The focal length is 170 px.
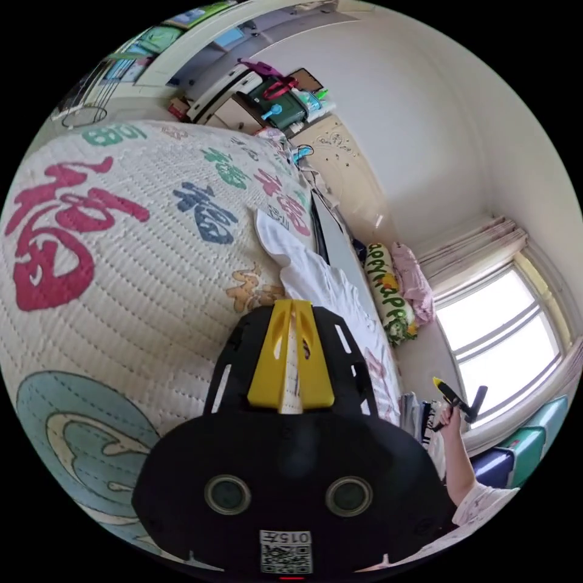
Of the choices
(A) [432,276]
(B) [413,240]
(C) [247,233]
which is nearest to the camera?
(C) [247,233]

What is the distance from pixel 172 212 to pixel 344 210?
6.889ft

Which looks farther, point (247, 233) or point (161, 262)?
point (247, 233)

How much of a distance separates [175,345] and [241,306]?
70mm

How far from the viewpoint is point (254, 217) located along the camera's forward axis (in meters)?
0.24

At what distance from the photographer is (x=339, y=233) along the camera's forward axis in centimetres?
108.3

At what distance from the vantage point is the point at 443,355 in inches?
49.57

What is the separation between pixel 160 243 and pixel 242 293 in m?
0.09

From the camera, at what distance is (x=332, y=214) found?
1.39 metres

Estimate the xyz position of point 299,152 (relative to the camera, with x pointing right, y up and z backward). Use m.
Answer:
(0.038, 1.147, -1.066)

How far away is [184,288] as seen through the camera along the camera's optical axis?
112 mm

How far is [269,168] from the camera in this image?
1.560 ft

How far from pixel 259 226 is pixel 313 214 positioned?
0.51 meters

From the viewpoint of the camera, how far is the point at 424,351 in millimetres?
1420

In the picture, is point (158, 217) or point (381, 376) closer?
point (158, 217)

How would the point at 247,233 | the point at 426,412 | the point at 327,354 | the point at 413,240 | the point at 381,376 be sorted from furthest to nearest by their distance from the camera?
the point at 413,240, the point at 426,412, the point at 381,376, the point at 247,233, the point at 327,354

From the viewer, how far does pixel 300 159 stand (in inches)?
46.83

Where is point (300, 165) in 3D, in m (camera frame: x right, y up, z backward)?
(0.056, 1.116, -1.191)

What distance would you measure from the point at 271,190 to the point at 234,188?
0.594 ft

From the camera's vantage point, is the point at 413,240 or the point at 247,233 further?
the point at 413,240

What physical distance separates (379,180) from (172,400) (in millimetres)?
2341

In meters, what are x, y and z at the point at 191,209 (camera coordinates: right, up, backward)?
(-0.105, 0.090, -0.143)

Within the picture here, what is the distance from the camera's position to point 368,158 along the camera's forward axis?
1.43 m
